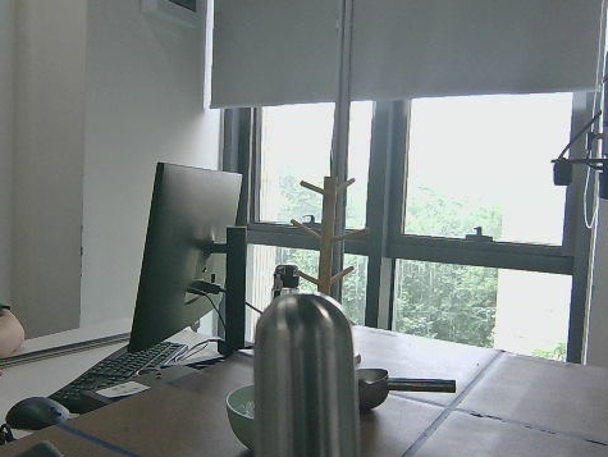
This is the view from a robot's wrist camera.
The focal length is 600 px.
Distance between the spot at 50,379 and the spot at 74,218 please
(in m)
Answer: around 1.25m
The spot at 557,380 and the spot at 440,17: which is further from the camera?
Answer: the spot at 440,17
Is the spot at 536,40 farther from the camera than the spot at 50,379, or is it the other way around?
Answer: the spot at 536,40
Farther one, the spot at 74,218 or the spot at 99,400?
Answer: the spot at 74,218
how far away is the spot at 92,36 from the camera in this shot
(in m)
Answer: around 2.32m
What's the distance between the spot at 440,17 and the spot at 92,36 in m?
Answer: around 1.41m
